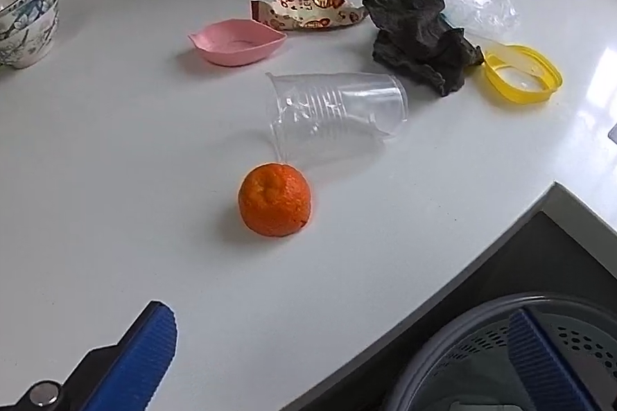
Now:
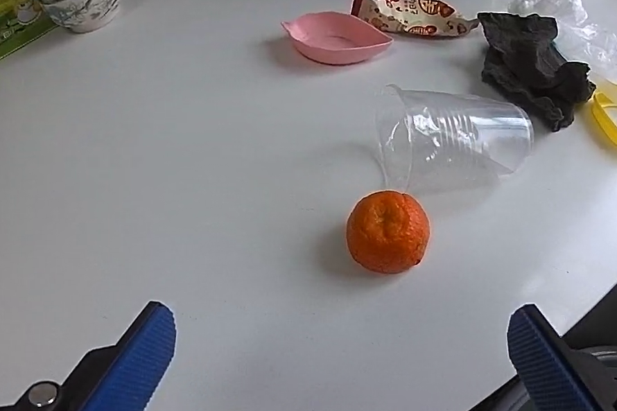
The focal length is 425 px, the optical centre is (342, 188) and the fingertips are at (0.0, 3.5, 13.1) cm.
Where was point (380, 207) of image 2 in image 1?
[261, 178]
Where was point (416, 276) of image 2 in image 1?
[305, 236]
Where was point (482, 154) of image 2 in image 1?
[362, 123]
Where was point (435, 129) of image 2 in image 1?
[303, 104]
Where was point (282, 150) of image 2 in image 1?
[190, 145]
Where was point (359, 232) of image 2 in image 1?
[245, 202]
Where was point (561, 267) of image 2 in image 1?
[450, 216]
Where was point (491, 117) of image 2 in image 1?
[365, 89]
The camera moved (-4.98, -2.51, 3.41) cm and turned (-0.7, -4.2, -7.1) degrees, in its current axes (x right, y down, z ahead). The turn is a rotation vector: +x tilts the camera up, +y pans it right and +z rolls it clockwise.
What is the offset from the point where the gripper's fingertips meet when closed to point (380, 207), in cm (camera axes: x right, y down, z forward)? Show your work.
Match in image 1: (261, 178)
Lens distortion: small
Without the rotation = (261, 178) rotated by (0.7, 4.2, 7.1) degrees = (295, 165)
Parallax in x = 295 - 380 = -85 px
Pixels from centre = 295 - 342 = -47 px
Depth = (focal length * move right - pixels from centre * move ahead) / parallax = (425 * (-4.98) - (-47) * 3.41) / (-85) = (-2116.5 - (-160.27)) / (-85) = -1956.23 / (-85) = 23.0 cm
Right of the camera = (x - centre x) * depth / focal length = (380 - 342) * 23.0 / 425 = 2.1 cm
Down from the camera = (y - centre y) * depth / focal length = (207 - 188) * 23.0 / 425 = 1.0 cm
From the fingertips = (right, down, depth) - fingertips = (2.1, 1.0, 23.0) - (0.0, 3.5, 13.1) = (2.1, -2.5, 9.9) cm
If I closed now, would that point be between the fingertips? no
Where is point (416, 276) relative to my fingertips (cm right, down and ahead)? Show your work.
Match in image 1: (305, 236)
Lens distortion: small
Without the rotation = (305, 236) rotated by (0.7, 4.2, 7.1) degrees = (331, 228)
Parallax in x = 331 - 416 = -85 px
Pixels from centre = 331 - 342 = -11 px
Depth = (focal length * move right - pixels from centre * move ahead) / parallax = (425 * (-4.98) - (-11) * 3.41) / (-85) = (-2116.5 - (-37.51)) / (-85) = -2078.99 / (-85) = 24.5 cm
Right of the camera ~ 4.4 cm
Down from the camera ~ 5.2 cm
From the fingertips = (right, down, depth) - fingertips = (4.4, 5.2, 24.5) - (0.0, 3.5, 13.1) = (4.4, 1.7, 11.4) cm
If I closed now, would that point be between the fingertips? no
